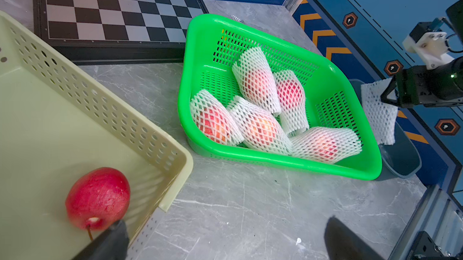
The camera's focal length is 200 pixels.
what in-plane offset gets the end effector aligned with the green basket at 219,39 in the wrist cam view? 1.7 cm to the left, 3.1 cm up
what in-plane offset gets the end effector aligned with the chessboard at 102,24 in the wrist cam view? 21.2 cm to the left, 6.1 cm up
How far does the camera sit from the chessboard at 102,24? approximately 34.4 cm
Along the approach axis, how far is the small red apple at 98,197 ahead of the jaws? approximately 8.4 cm
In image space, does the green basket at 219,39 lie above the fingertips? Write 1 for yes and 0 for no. 1
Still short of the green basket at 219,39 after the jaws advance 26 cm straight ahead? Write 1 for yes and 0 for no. 1
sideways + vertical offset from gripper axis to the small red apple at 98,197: 13.0 cm to the left, 7.4 cm down
